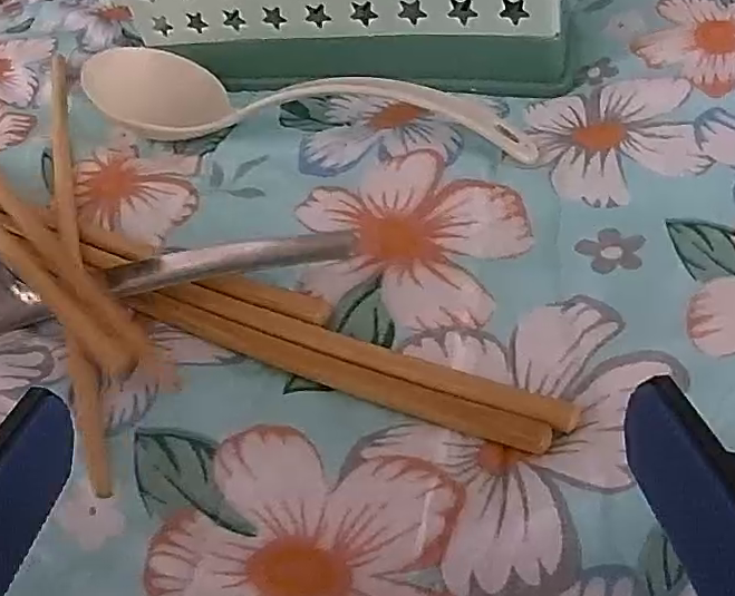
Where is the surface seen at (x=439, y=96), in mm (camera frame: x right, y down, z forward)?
(25, -69, 229)

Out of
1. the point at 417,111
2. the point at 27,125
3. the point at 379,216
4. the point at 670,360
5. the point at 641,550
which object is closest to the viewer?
the point at 641,550

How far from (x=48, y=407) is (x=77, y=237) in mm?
122

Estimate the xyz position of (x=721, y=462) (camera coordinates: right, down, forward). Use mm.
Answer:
(49, 24, 85)

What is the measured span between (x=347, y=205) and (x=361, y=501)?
0.315ft

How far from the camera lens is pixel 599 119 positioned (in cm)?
20.8

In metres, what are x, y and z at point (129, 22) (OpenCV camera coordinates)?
(-0.124, -0.141, 0.321)

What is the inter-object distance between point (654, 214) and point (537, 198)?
0.113 feet

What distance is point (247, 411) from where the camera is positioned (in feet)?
0.537

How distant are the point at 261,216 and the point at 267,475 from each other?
88 millimetres

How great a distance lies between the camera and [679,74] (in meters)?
0.212

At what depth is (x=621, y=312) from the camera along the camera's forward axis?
161 millimetres

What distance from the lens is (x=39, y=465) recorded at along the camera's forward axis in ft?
0.325

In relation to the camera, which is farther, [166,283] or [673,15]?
[673,15]

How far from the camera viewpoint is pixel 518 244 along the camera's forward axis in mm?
183

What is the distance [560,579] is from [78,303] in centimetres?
14.7

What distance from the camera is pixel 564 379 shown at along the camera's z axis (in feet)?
0.503

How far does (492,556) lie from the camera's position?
130mm

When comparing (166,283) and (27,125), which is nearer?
(166,283)

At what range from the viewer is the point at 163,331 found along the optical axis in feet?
0.610

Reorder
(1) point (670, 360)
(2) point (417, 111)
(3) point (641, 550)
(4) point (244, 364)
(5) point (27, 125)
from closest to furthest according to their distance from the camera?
(3) point (641, 550) < (1) point (670, 360) < (4) point (244, 364) < (2) point (417, 111) < (5) point (27, 125)

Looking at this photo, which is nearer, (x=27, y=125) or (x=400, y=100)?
(x=400, y=100)

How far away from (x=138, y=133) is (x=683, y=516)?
0.749 ft
